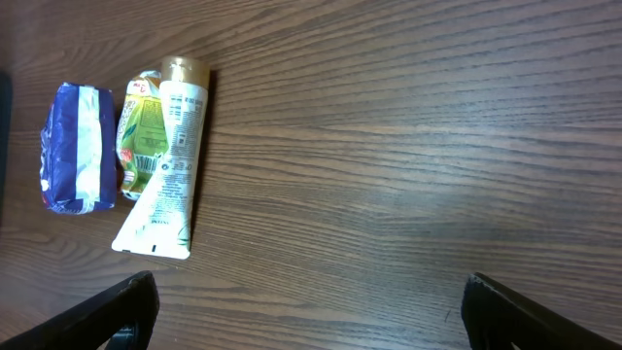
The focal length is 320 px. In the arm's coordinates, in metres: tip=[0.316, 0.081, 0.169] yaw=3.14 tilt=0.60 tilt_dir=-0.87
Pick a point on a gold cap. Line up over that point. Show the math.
Gold cap: pixel (185, 69)
Where the gripper would land: (398, 220)
Offset right in the picture ≈ -0.198 m
Offset up in the picture ≈ 0.141 m
Picture right, in the arm's axes = (cos(yaw), sin(yaw)) = (cos(3.14), sin(3.14)) = (-1.000, 0.002)
Picture up, in the arm's axes = (-sin(yaw), cos(yaw)) = (-0.002, -1.000)
Move = offset right × picture right + offset up × picture up = -0.198 × (-1.000, 0.002) + 0.141 × (-0.002, -1.000) = (0.198, -0.141) m
New position = tip + move = (0.316, 0.081) + (0.198, -0.141) = (0.514, -0.060) m
Distance to move = √(0.198² + (-0.141)²) = 0.243 m
Lined up before moving (within 0.02 m)? 0.243 ≥ 0.02, so no
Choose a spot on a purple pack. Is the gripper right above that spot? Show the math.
Purple pack: pixel (79, 165)
Where the gripper would land: (398, 220)
Offset right in the picture ≈ -0.303 m
Offset up in the picture ≈ 0.046 m
Picture right, in the arm's axes = (cos(yaw), sin(yaw)) = (cos(3.14), sin(3.14)) = (-1.000, 0.002)
Picture up, in the arm's axes = (-sin(yaw), cos(yaw)) = (-0.002, -1.000)
Move = offset right × picture right + offset up × picture up = -0.303 × (-1.000, 0.002) + 0.046 × (-0.002, -1.000) = (0.303, -0.047) m
New position = tip + move = (0.316, 0.081) + (0.303, -0.047) = (0.619, 0.034) m
Distance to move = √(0.303² + (-0.047)²) = 0.307 m
Lined up (within 0.02 m)? 0.307 ≥ 0.02, so no
